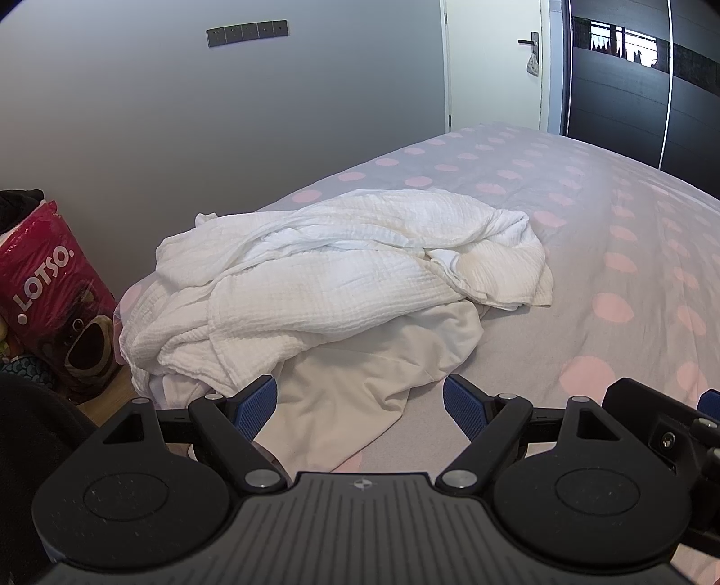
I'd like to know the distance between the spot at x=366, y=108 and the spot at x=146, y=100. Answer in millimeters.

1275

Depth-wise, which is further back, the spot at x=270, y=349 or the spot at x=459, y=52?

spot at x=459, y=52

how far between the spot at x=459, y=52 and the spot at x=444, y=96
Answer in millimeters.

409

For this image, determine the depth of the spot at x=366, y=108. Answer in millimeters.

1797

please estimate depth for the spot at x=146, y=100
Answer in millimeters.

949

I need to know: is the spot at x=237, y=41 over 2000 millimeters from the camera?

no

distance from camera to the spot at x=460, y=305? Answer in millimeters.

360

